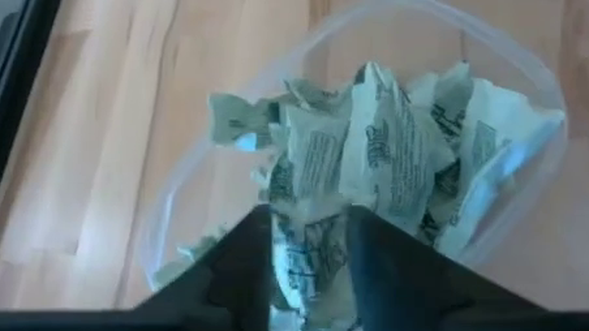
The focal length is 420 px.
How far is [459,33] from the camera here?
0.19m

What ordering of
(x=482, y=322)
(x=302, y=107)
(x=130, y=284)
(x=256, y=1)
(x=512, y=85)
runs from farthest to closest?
1. (x=256, y=1)
2. (x=130, y=284)
3. (x=512, y=85)
4. (x=302, y=107)
5. (x=482, y=322)

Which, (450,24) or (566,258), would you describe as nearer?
(566,258)

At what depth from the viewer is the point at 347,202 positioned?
0.12m

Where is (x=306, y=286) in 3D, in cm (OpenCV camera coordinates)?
(0.3, 3.3, 11.7)

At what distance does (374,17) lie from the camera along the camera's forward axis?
8.11 inches

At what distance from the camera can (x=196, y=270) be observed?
0.229ft

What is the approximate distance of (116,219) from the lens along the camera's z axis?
0.762 feet

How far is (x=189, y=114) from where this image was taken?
23.5cm

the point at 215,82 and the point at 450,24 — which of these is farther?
the point at 215,82

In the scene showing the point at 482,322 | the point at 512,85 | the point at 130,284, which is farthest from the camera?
the point at 130,284

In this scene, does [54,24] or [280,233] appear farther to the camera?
[54,24]

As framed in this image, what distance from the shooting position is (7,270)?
25.6 cm

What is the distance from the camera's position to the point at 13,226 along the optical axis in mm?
266

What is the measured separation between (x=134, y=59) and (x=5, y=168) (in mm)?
126

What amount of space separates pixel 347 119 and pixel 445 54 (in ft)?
0.26

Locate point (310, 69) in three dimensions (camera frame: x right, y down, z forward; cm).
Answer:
(0.8, -4.8, 21.1)

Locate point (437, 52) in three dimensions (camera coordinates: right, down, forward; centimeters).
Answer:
(6.3, -5.0, 18.7)

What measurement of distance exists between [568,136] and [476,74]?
41 millimetres

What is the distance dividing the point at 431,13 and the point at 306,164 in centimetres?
11.4

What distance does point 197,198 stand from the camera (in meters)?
0.21

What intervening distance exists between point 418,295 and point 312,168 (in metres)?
0.06

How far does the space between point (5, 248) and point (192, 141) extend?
5.94 inches
